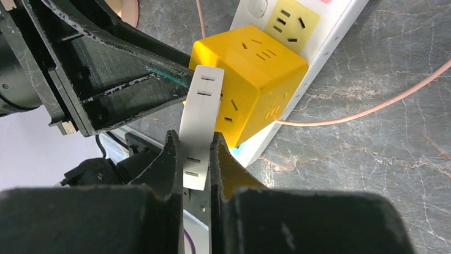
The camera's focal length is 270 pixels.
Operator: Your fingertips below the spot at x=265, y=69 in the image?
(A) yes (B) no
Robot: (A)
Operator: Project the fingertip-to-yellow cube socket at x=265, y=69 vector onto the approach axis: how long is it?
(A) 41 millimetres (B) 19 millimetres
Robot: (A)
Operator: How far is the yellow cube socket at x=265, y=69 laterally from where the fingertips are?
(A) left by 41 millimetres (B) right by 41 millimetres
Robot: (B)
